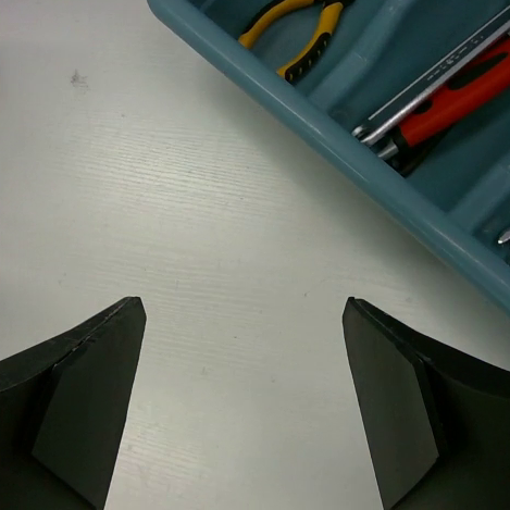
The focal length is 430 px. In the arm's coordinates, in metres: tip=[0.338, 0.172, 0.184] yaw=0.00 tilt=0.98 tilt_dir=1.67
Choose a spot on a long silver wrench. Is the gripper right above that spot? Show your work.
Long silver wrench: at (440, 66)
Where the gripper would land: (280, 301)
Error right in the image: about 0.114 m
Error up in the image: about 0.157 m
Image right, in the arm's axes = (cos(yaw), sin(yaw)) = (cos(0.00), sin(0.00)) = (1.000, 0.000)
Image up, in the arm's axes = (-sin(yaw), cos(yaw)) = (0.000, 1.000)
Move = error right * image right + error up * image up = 0.114 * (1.000, 0.000) + 0.157 * (0.000, 1.000) = (0.114, 0.157) m
Target = tip + move = (0.338, 0.172) + (0.114, 0.157) = (0.452, 0.329) m
Length of the move = sqrt(0.114^2 + 0.157^2) = 0.194 m
Lined up (within 0.02 m)? 0.194 >= 0.02, so no
